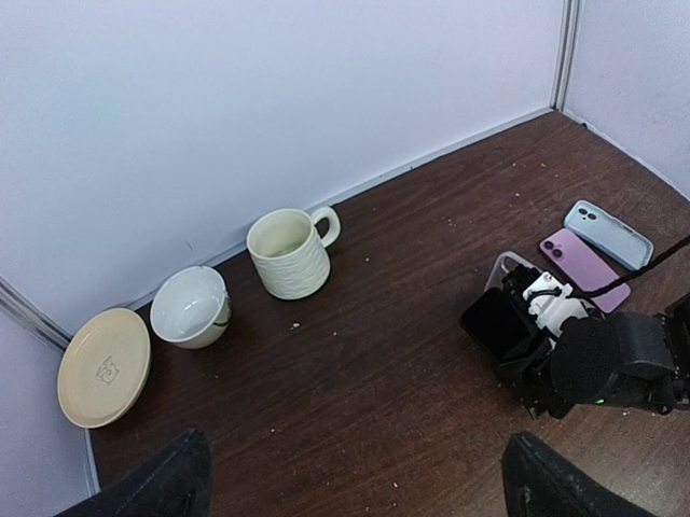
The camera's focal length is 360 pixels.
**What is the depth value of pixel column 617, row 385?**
About 6.9 inches

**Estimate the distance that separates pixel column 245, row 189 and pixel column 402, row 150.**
About 11.5 inches

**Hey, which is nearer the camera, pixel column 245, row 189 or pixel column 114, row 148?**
Pixel column 114, row 148

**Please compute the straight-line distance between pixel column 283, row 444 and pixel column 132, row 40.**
About 20.0 inches

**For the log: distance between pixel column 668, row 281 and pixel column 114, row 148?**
About 32.0 inches

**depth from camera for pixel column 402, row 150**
About 25.2 inches

